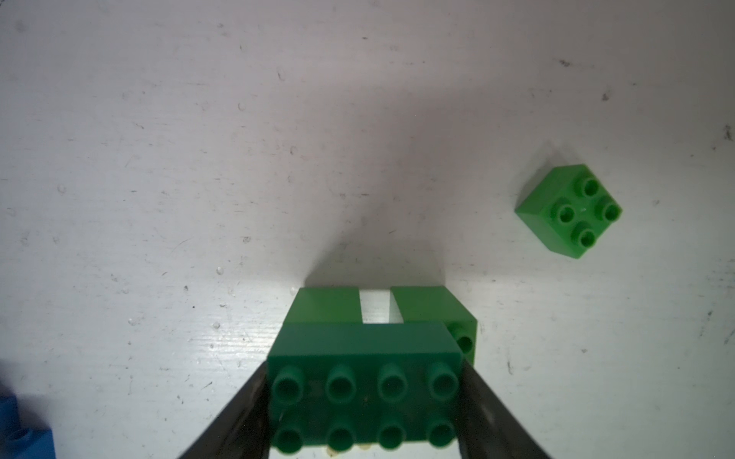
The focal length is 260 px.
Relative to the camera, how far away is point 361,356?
81 mm

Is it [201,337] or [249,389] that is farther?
[201,337]

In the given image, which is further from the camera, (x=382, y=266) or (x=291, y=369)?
(x=382, y=266)

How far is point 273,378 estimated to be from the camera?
81 millimetres

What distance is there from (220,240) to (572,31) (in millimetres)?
209

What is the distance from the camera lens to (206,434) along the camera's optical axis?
63 mm

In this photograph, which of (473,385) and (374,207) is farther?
(374,207)

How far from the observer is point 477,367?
0.154 m

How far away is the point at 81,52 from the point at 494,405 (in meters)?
0.212

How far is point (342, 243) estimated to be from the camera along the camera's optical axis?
139 mm

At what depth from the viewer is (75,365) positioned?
0.453 feet

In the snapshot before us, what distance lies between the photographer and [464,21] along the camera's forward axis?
13.0 cm

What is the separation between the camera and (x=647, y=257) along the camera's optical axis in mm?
152

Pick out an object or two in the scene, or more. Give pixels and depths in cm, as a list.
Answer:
- long green studded plastic brick (365, 381): 8.1 cm

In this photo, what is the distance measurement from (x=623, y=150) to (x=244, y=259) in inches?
8.47

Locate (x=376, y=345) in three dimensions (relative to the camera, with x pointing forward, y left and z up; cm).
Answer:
(8.5, -0.4, -3.7)

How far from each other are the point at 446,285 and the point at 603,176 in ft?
0.344

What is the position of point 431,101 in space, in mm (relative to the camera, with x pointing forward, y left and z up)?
(133, -34, 60)
